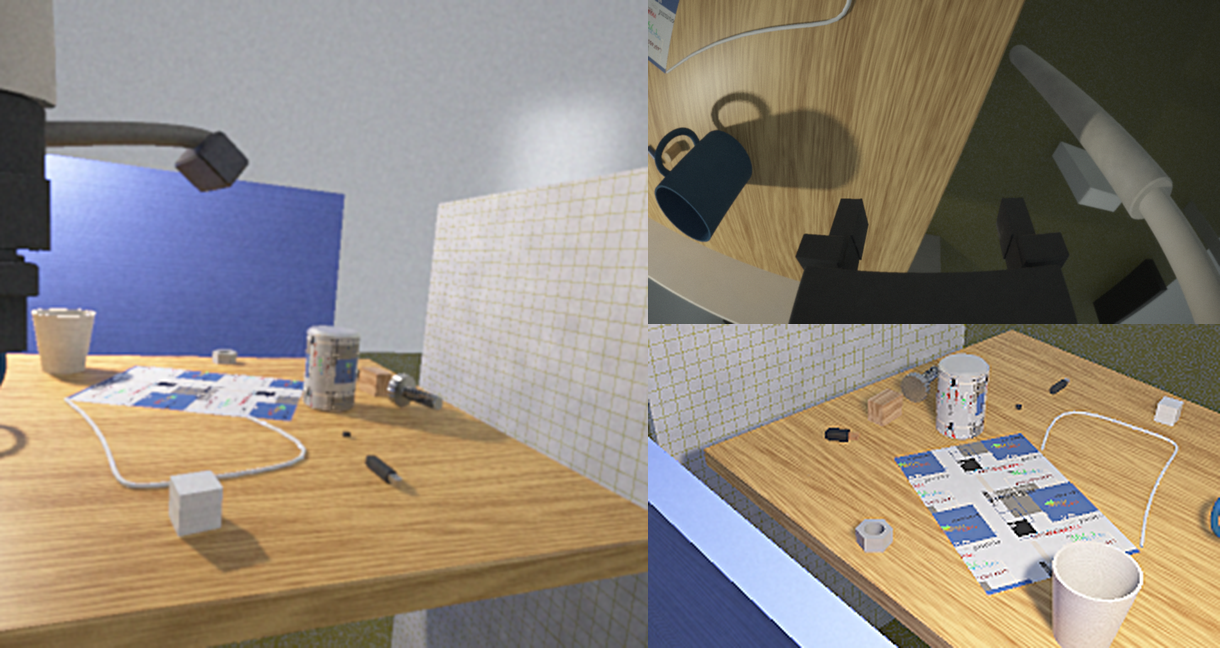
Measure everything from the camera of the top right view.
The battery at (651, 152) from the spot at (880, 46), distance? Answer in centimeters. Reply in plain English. The battery at (651, 152) and the spot at (880, 46) are 45.1 cm apart.
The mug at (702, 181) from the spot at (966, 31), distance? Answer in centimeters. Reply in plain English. The mug at (702, 181) and the spot at (966, 31) are 31.5 cm apart.
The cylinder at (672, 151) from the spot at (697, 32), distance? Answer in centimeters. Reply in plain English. The cylinder at (672, 151) and the spot at (697, 32) are 19.4 cm apart.
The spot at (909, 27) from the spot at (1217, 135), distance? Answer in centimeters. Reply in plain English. The spot at (909, 27) and the spot at (1217, 135) are 225.1 cm apart.
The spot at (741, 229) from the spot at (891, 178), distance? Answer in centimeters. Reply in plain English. The spot at (741, 229) and the spot at (891, 178) are 32.5 cm apart.
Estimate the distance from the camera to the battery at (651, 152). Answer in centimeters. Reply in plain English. In camera coordinates, the battery at (651, 152) has a depth of 28.7 cm.
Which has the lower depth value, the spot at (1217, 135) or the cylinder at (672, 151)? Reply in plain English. Between the spot at (1217, 135) and the cylinder at (672, 151), the one closer to the camera is the cylinder at (672, 151).
